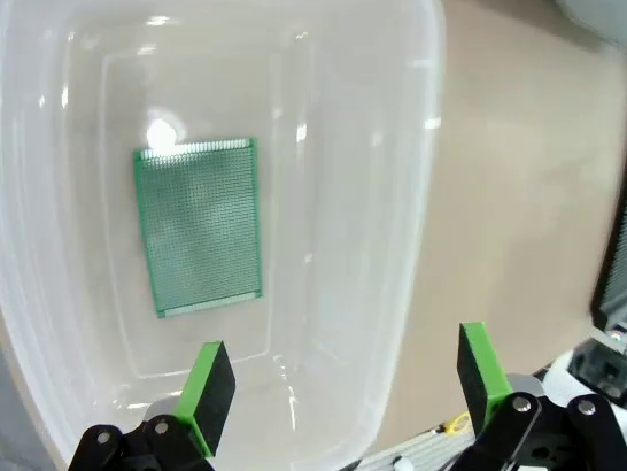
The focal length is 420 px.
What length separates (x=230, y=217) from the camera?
286 millimetres

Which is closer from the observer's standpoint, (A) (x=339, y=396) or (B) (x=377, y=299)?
(B) (x=377, y=299)

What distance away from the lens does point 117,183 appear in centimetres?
24.5

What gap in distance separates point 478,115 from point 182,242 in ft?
0.918

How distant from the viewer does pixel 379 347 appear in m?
0.261

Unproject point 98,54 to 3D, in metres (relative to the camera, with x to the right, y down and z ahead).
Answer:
(-0.130, -0.109, 0.211)

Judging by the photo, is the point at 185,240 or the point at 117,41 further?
the point at 185,240

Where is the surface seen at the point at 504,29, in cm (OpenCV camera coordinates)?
(18.3, -19.4, 33.3)

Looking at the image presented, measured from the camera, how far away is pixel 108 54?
0.703ft

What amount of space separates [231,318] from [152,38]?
210mm

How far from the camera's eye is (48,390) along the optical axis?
0.566 feet

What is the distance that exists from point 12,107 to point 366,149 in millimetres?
196

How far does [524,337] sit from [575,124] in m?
0.302

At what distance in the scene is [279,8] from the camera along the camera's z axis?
0.247 m

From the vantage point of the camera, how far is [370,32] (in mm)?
220

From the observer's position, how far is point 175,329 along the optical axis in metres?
0.297

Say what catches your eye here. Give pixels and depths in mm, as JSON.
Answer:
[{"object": "box", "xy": [385, 116], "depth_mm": 228}]
